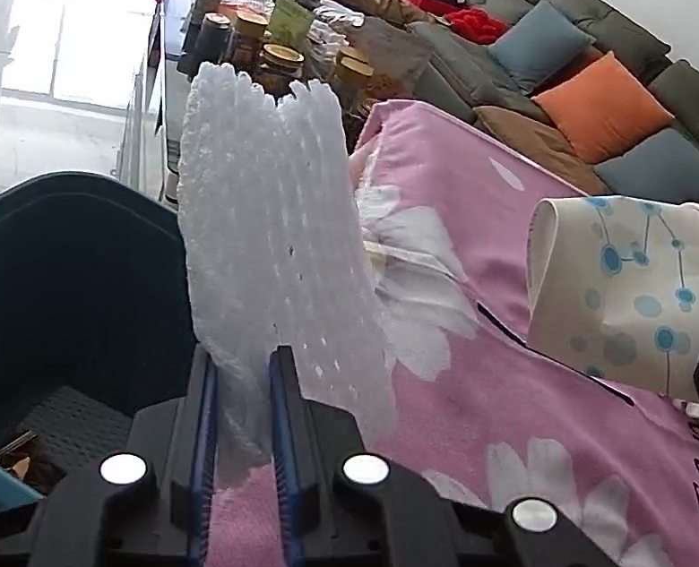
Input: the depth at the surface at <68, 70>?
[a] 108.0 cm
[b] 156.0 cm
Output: b
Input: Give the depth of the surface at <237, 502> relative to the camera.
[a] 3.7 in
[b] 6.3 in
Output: b
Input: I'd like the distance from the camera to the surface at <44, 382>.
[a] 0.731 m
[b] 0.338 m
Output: b
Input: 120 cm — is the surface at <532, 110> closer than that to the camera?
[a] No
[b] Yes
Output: a
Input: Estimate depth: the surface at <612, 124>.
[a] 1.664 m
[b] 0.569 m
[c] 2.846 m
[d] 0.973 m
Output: a
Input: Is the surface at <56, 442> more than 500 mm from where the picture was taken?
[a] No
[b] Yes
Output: a
